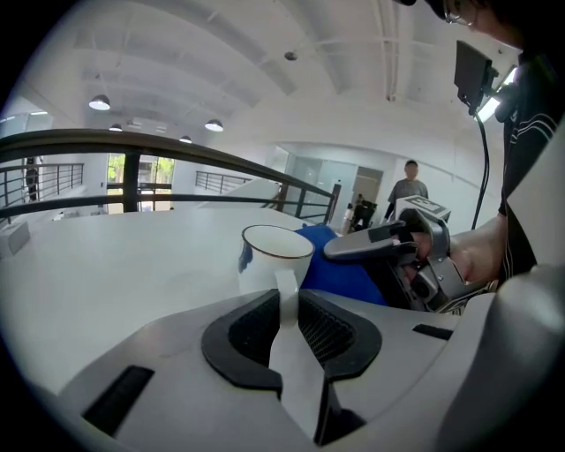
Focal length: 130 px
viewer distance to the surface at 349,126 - 251.5 centimeters
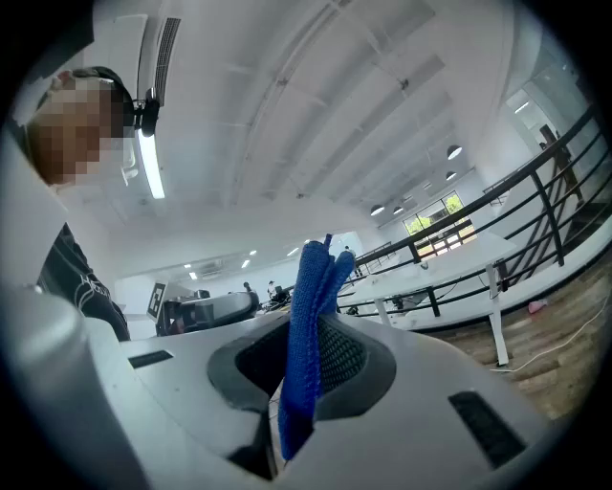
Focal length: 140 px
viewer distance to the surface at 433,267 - 88.9 centimeters
